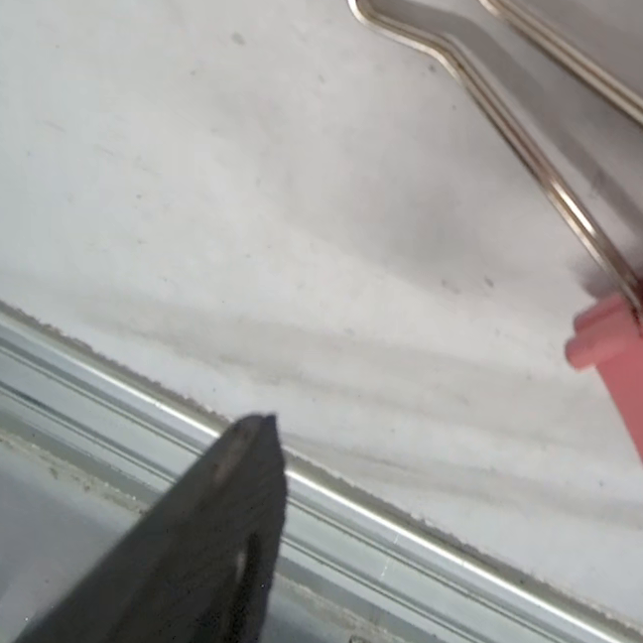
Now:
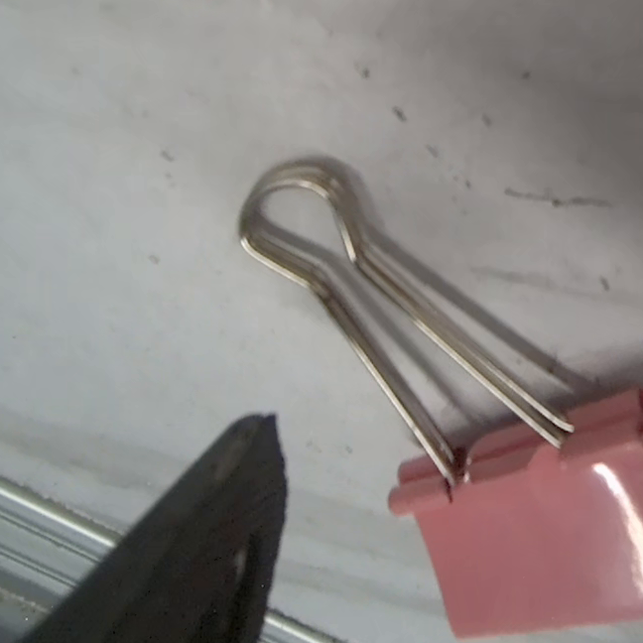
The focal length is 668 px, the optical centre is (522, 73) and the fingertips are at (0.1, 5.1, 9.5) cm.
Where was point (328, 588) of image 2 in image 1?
[500, 499]
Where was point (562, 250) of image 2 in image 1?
out of view
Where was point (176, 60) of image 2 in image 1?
out of view
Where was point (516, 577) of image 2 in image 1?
out of view
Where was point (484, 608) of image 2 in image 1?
out of view
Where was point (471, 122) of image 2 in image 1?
out of view
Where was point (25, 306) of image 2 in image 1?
[138, 149]
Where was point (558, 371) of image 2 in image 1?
out of view
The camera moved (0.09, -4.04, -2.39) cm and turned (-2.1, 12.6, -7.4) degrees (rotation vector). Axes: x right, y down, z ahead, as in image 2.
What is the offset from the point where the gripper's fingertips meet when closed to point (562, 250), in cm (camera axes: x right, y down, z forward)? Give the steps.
Same point in image 1: out of view, so can't triangulate
Estimated depth ≈ 8.5 cm
Right of the camera ≈ 0.5 cm
Down from the camera ≈ 2.1 cm
Offset = (right, down, depth) - fingertips = (0.5, 2.1, 8.5) - (0.1, 5.1, 9.5) = (0.4, -3.0, -1.0) cm
Between the fingers? no
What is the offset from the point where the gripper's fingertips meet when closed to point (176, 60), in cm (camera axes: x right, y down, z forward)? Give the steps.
Same point in image 1: out of view, so can't triangulate
Estimated depth ≈ 8.2 cm
Right of the camera = (x - centre x) · depth / focal length = (176 - 522) · 8.2 / 668 = -4.2 cm
Down from the camera = (y - centre y) · depth / focal length = (60 - 73) · 8.2 / 668 = -0.2 cm
Offset = (right, down, depth) - fingertips = (-4.2, -0.2, 8.2) - (0.1, 5.1, 9.5) = (-4.3, -5.3, -1.3) cm
Between the fingers? no
